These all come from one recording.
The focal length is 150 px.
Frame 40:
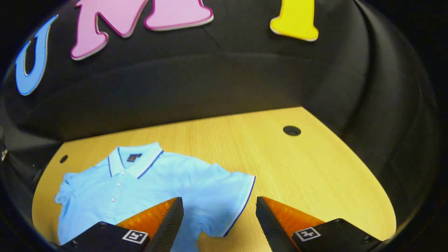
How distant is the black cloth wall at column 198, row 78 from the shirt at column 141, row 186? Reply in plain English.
Measured point to point, the shirt at column 141, row 186 and the black cloth wall at column 198, row 78 are 328 millimetres apart.

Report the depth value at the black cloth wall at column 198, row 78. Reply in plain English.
The black cloth wall at column 198, row 78 has a depth from the camera of 379 millimetres.

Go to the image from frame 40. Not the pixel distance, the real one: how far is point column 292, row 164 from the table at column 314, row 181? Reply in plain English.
A straight line from point column 292, row 164 to the table at column 314, row 181 would be 65 millimetres long.

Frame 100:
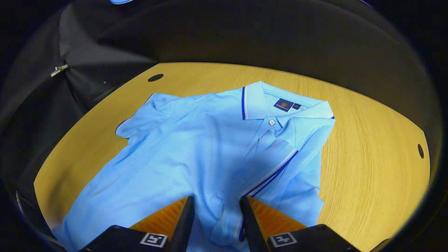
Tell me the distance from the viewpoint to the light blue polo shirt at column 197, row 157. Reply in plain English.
The distance from the camera to the light blue polo shirt at column 197, row 157 is 186 millimetres.

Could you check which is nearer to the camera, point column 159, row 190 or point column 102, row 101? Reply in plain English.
In the depth comparison of point column 159, row 190 and point column 102, row 101, the closer one is point column 159, row 190.

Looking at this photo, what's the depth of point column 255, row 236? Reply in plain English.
Relative to the camera, point column 255, row 236 sits at a depth of 73 millimetres.

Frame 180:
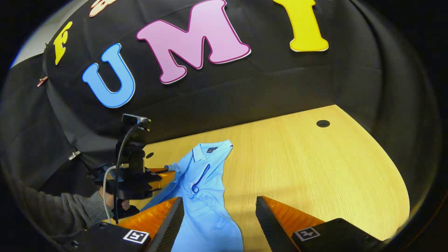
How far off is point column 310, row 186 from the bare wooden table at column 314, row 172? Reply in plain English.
A string stretched from the bare wooden table at column 314, row 172 to point column 310, row 186 would measure 50 millimetres.

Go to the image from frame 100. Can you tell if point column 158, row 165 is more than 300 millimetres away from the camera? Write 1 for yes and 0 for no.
0

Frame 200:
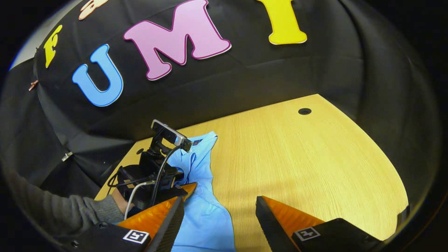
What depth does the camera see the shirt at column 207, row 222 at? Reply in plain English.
The shirt at column 207, row 222 has a depth from the camera of 259 millimetres.

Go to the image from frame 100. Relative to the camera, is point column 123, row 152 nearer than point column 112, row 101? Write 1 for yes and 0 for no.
1

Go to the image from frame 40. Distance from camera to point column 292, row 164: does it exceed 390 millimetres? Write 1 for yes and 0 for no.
0

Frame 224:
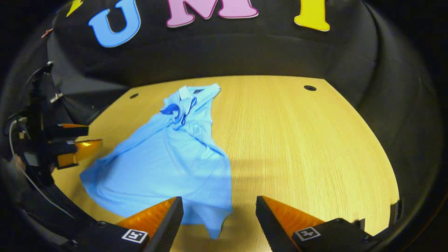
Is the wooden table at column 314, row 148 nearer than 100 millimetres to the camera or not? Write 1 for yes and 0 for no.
0

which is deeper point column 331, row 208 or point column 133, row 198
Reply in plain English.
Ranking point column 331, row 208 and point column 133, row 198 by depth, the farther comes out as point column 133, row 198.

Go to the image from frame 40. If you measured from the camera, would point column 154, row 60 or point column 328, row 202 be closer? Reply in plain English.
From the camera's viewpoint, the closer of point column 154, row 60 and point column 328, row 202 is point column 328, row 202.

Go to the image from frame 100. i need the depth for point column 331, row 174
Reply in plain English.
Point column 331, row 174 sits 141 millimetres from the camera.

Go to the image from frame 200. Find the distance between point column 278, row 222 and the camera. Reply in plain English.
Along the camera's viewing axis, point column 278, row 222 is 86 millimetres out.

